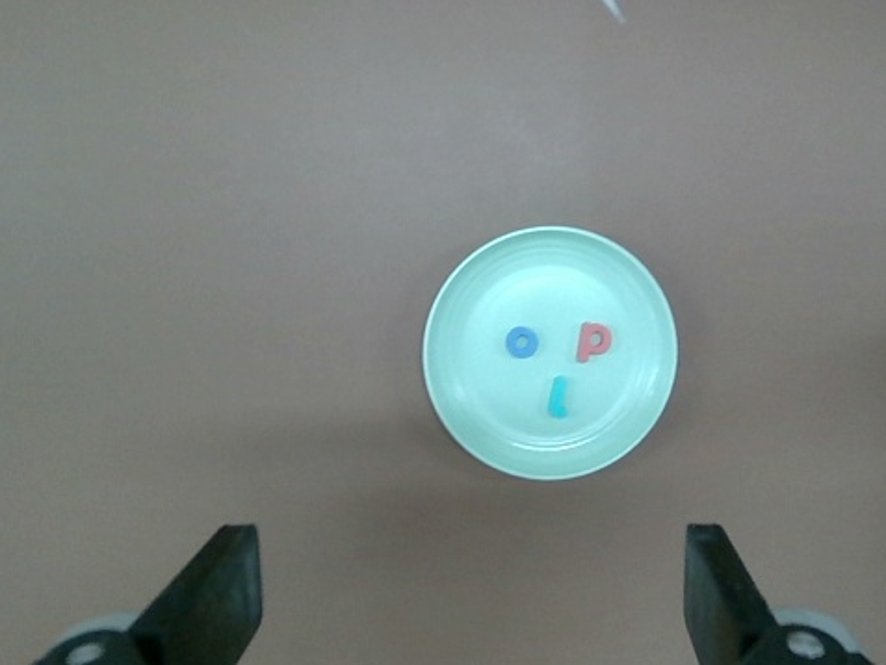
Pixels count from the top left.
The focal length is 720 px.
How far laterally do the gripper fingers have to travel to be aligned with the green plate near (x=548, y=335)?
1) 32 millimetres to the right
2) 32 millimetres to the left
1)
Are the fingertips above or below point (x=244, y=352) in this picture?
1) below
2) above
1)
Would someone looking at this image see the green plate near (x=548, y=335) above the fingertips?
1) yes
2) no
1)
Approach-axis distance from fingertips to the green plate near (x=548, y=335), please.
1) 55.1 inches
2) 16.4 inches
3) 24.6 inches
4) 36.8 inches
2)
